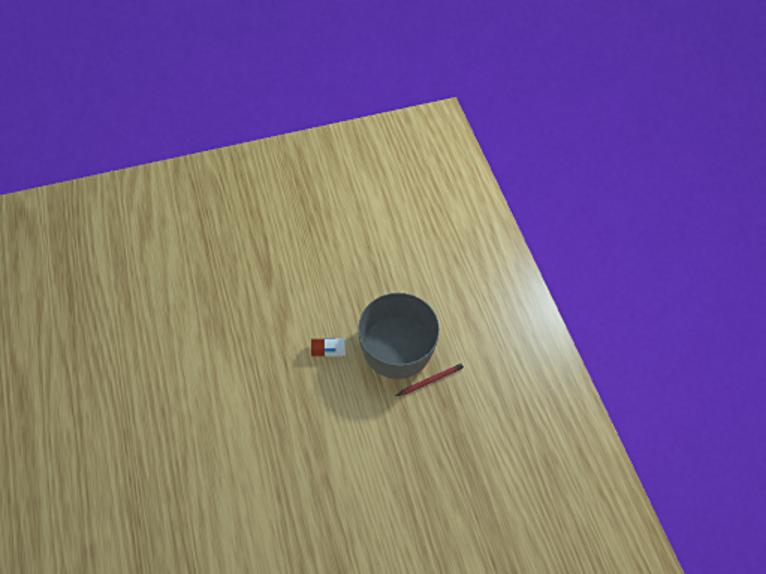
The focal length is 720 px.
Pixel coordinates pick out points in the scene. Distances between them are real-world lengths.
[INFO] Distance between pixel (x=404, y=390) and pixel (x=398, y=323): 11 cm
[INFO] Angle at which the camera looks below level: 60 deg
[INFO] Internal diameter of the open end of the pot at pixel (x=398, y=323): 11 cm
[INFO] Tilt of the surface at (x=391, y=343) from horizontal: 0 deg
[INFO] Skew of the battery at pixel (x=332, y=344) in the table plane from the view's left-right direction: 1 deg
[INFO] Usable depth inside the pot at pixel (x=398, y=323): 6 cm
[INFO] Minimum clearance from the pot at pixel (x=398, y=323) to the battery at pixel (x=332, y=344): 2 cm
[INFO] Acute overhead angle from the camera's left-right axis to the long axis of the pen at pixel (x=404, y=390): 26 deg
